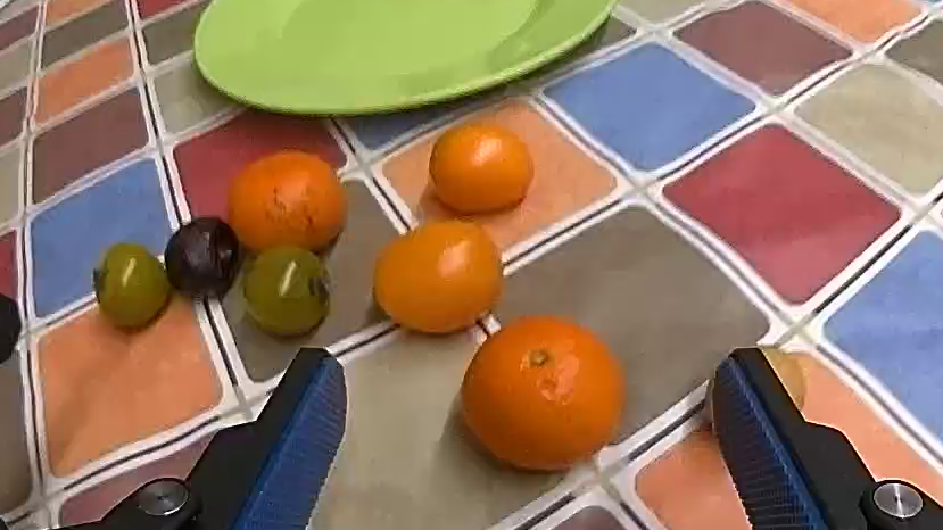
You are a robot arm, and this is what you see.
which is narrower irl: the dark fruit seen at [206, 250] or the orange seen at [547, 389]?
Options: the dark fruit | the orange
the dark fruit
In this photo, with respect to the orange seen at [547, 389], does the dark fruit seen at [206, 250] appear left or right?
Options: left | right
left
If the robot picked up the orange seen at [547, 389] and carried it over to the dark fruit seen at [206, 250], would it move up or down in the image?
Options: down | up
up
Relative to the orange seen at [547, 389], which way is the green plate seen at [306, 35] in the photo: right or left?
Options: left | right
left
